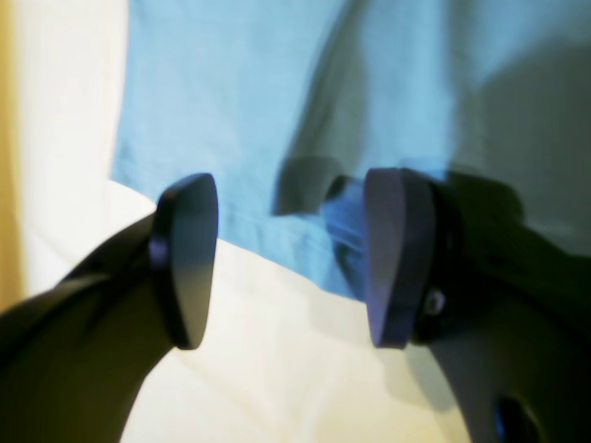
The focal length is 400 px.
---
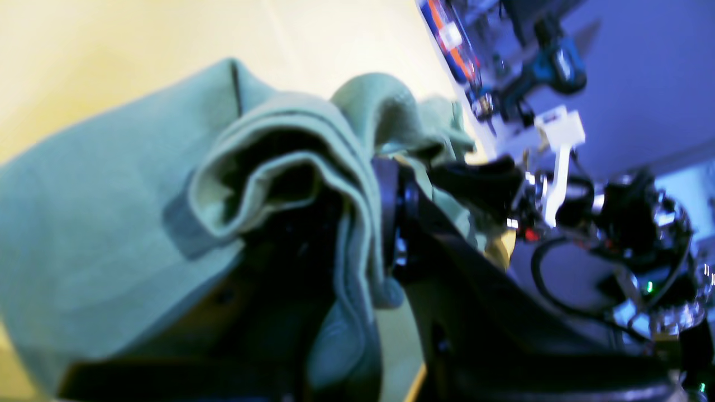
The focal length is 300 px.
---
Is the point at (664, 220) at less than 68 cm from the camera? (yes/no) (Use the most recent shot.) yes
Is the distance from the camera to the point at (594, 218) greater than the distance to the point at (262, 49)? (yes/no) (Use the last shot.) yes
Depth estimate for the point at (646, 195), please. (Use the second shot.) Close to 28.3 cm.
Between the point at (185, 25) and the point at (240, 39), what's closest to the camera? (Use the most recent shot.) Closer: the point at (185, 25)
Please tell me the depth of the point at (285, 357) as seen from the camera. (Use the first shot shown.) 18.9 cm or so.
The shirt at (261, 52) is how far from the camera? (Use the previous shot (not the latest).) The depth is 16.8 cm.
